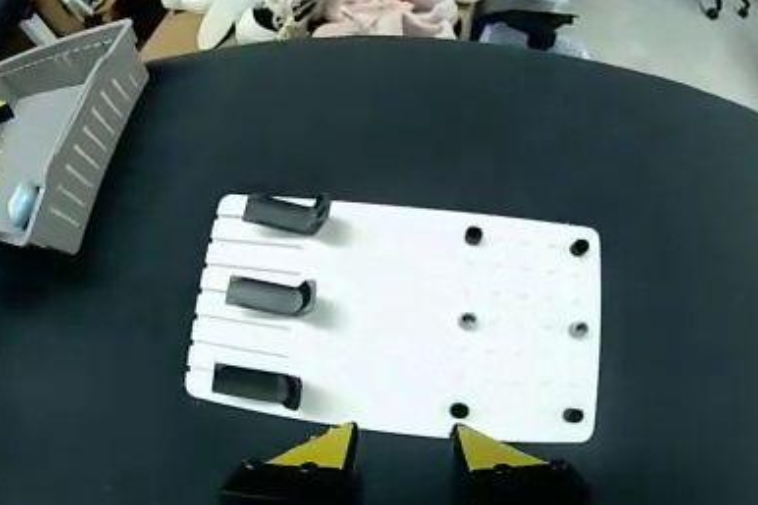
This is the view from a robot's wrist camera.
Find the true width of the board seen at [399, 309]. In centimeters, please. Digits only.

15.8

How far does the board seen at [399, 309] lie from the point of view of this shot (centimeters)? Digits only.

28.5

